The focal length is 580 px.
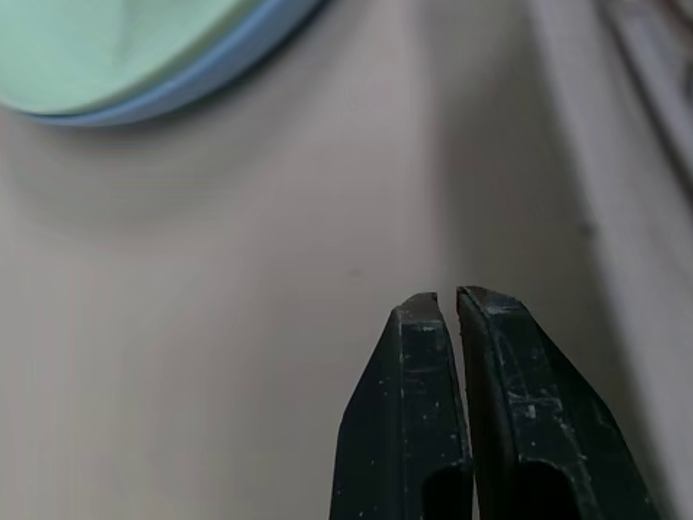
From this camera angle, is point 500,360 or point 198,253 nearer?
point 500,360

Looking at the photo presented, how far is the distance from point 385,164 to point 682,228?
0.077 meters

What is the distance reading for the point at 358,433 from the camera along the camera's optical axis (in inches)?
2.57

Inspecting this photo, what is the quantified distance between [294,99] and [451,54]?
5.0 cm

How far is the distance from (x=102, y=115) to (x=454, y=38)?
0.378 ft

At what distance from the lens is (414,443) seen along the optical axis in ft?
0.208

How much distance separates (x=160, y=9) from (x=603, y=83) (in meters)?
0.158

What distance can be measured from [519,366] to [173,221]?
149mm

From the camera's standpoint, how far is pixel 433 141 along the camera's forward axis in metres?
0.153

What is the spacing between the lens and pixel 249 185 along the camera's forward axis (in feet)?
0.589

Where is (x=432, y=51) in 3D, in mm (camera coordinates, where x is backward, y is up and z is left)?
(-158, 59, -24)

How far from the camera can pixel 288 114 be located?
0.579ft

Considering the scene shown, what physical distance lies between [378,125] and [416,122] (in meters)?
0.011

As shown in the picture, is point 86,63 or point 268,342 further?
point 86,63

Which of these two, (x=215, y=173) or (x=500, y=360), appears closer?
(x=500, y=360)

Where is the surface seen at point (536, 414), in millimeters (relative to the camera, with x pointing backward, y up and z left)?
(-65, -18, -22)

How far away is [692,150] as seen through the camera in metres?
0.112

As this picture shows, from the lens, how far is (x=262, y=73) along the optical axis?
185 millimetres

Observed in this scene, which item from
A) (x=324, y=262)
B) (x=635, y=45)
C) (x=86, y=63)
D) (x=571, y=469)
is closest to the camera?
(x=571, y=469)

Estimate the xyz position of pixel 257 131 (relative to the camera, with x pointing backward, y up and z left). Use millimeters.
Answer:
(-181, 40, 28)

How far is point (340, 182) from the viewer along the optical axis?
0.164m

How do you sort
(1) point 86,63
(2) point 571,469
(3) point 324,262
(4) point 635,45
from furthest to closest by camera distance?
(1) point 86,63 > (3) point 324,262 > (4) point 635,45 > (2) point 571,469

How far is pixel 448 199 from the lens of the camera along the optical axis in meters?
0.148
